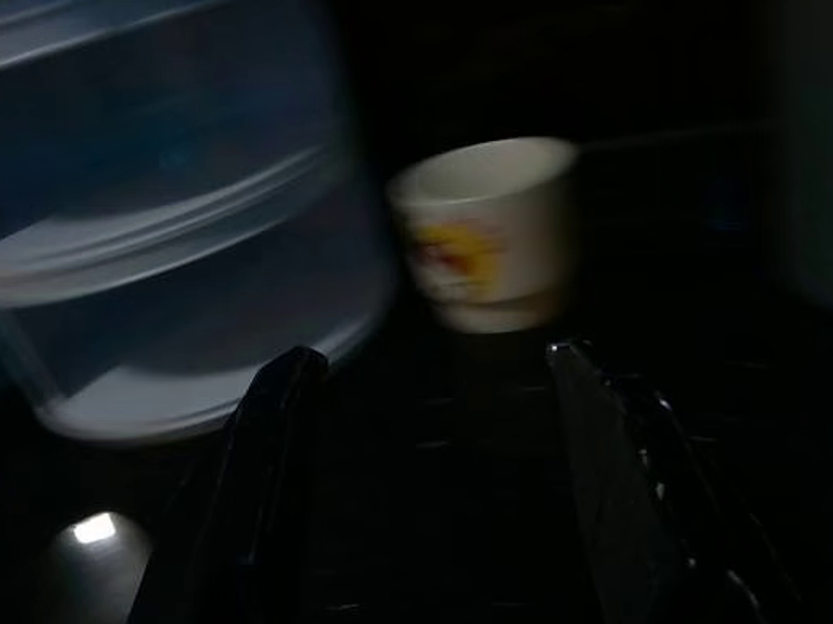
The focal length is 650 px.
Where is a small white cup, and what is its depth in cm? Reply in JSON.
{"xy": [495, 235], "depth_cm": 33.4}
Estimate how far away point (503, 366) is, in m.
0.343
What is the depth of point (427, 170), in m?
0.385
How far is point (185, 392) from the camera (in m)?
0.356
